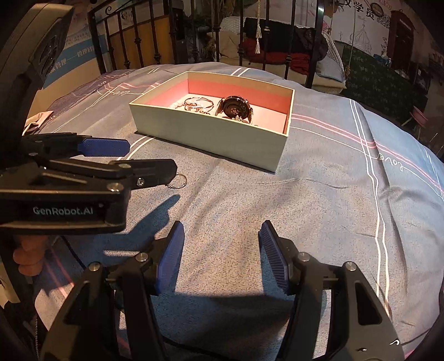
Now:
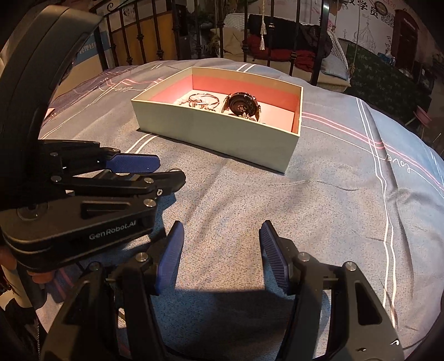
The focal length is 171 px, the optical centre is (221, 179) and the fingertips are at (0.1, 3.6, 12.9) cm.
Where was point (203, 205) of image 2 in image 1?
[197, 202]
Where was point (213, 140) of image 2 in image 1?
[208, 142]
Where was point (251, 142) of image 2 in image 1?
[242, 144]
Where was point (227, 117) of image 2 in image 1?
[221, 120]
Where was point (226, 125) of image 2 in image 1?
[220, 128]
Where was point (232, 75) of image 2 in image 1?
[226, 79]
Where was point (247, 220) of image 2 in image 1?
[238, 216]
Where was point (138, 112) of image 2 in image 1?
[135, 115]
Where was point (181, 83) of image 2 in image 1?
[177, 87]
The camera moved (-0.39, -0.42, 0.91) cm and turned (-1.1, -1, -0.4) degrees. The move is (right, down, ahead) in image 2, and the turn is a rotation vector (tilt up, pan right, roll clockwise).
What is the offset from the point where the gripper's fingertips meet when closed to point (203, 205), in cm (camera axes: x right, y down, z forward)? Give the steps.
Match in image 1: (197, 202)
Lens distortion: small
Without the rotation = (197, 202) rotated by (1.1, 1, 0.4) degrees = (200, 198)
Disparity in y = 198 - 205 = -7 px, too small to triangulate
Depth by eye ≈ 13.9 cm
Right of the camera = (x - centre x) * depth / focal length = (203 - 221) * 13.9 / 171 = -1.5 cm
Down from the camera = (y - centre y) * depth / focal length = (205 - 179) * 13.9 / 171 = 2.1 cm
From the fingertips = (right, down, depth) - fingertips = (-1.5, 2.1, 13.9) - (0.1, 3.6, 12.9) = (-1.6, -1.5, 1.0) cm
Between the fingers? maybe
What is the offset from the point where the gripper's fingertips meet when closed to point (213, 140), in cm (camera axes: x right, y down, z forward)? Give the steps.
Match in image 1: (208, 142)
Lens distortion: small
Without the rotation = (208, 142) rotated by (1.1, 1, 0.4) degrees = (211, 139)
Disparity in x = 211 - 213 = -2 px, too small to triangulate
Depth by eye ≈ 17.3 cm
Right of the camera = (x - centre x) * depth / focal length = (213 - 221) * 17.3 / 171 = -0.8 cm
Down from the camera = (y - centre y) * depth / focal length = (140 - 179) * 17.3 / 171 = -3.9 cm
From the fingertips = (right, down, depth) - fingertips = (-0.8, -3.9, 17.3) - (0.1, 3.6, 12.9) = (-0.9, -7.5, 4.4) cm
Between the fingers? no
